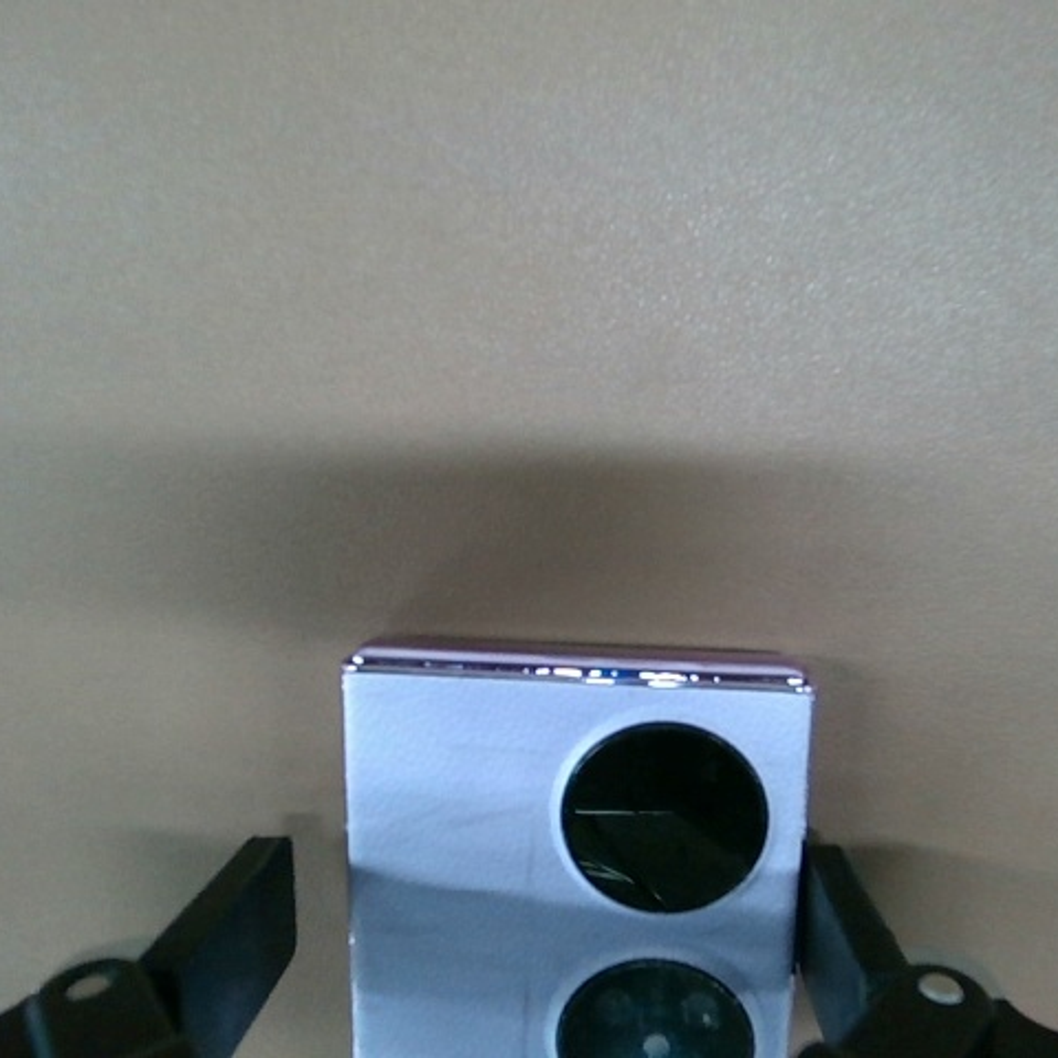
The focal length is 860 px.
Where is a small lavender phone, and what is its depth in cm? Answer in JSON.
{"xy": [486, 794], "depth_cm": 13.2}
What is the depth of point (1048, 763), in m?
0.14
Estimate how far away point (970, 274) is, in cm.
12.8
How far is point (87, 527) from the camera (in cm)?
14.3
